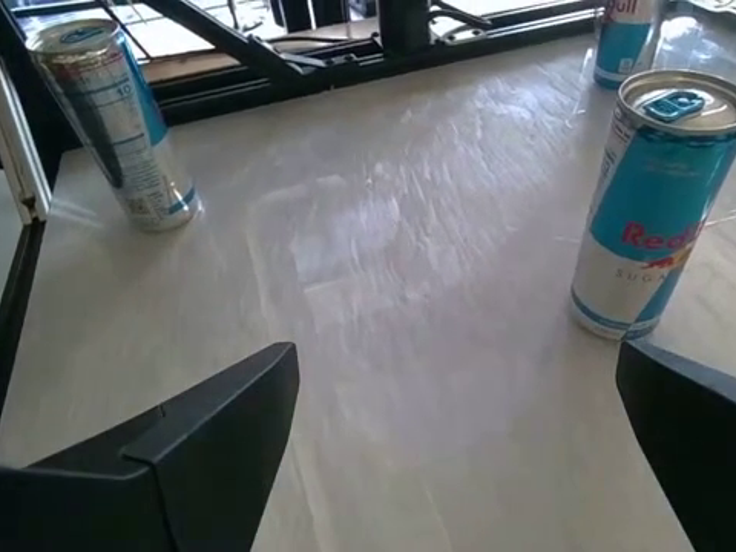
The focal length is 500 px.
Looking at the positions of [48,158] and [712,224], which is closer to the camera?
[712,224]

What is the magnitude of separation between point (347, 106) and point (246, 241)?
206 millimetres

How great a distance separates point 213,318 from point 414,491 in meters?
0.169

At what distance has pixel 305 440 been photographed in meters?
0.258

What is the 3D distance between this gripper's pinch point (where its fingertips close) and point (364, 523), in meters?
0.152

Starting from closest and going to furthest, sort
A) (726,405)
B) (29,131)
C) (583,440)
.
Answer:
(726,405)
(583,440)
(29,131)

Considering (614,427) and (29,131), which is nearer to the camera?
(614,427)

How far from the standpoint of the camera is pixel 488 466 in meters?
0.234

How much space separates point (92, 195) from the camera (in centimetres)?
44.2

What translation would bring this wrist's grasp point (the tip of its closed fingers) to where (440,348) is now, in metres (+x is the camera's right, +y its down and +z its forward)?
(0.021, 0.023, 0.178)

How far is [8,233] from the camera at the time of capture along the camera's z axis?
0.421 m

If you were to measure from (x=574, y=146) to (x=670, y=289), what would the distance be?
209 millimetres

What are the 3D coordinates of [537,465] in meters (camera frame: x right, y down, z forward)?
(0.081, 0.091, 0.231)

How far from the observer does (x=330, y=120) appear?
487 mm

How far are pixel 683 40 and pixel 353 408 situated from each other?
566mm

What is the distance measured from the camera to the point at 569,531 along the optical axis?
0.209 m

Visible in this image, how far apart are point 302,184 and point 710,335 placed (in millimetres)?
312

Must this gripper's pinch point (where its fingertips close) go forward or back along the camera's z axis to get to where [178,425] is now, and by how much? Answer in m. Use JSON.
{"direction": "back", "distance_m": 0.037}

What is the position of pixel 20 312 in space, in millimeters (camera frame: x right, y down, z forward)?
(-231, 24, 354)

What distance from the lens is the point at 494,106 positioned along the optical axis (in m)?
0.472

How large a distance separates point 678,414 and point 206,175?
1.398 ft

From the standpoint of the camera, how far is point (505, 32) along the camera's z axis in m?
0.551

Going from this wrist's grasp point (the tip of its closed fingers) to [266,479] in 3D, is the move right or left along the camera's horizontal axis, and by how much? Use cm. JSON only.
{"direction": "left", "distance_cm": 4.0}

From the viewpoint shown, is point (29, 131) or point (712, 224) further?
point (29, 131)

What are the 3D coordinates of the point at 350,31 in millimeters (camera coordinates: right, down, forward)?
(-20, -294, 600)

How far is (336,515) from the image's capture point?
9.03 inches

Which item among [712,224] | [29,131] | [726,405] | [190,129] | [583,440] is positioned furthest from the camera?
[190,129]
